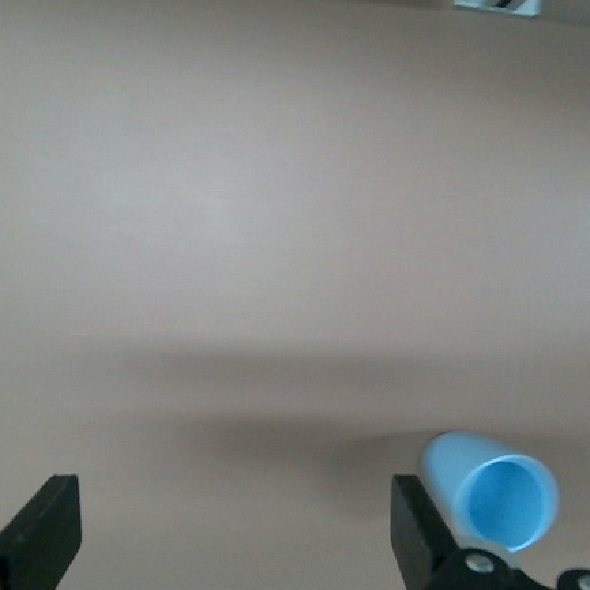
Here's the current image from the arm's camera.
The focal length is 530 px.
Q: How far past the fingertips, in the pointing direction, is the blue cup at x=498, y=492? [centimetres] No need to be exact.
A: 29 cm
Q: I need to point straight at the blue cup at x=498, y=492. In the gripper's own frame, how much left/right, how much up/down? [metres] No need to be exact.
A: Right 0.21 m, then down 0.15 m
